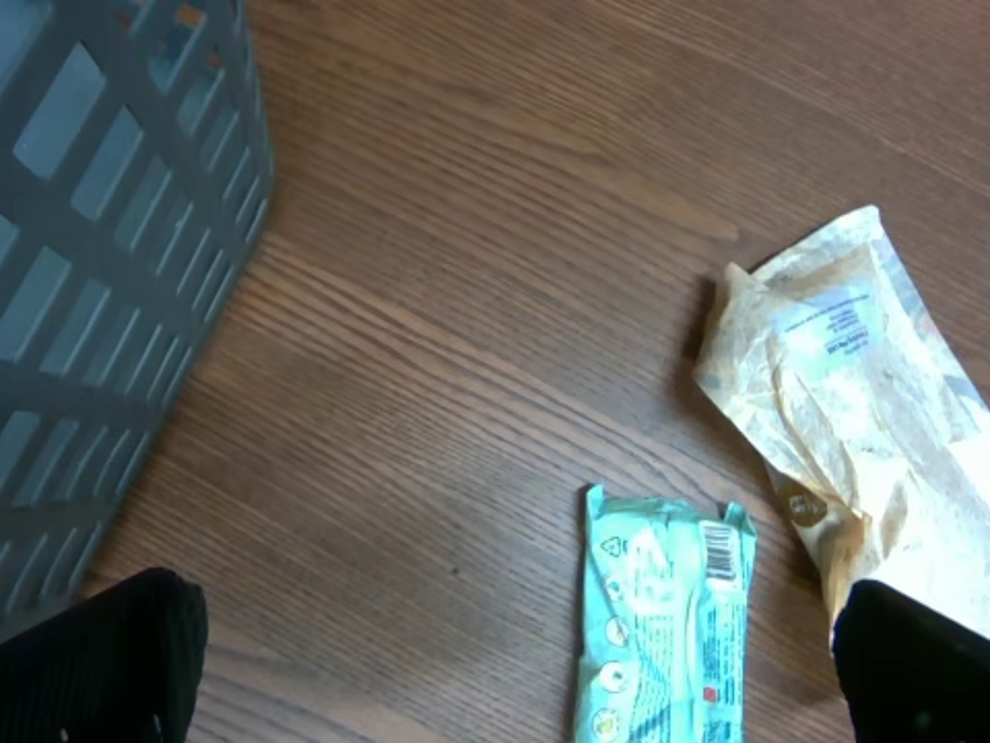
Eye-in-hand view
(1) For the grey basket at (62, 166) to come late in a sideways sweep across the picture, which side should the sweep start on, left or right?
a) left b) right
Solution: b) right
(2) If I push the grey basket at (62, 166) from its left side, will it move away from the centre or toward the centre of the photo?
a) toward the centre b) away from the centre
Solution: a) toward the centre
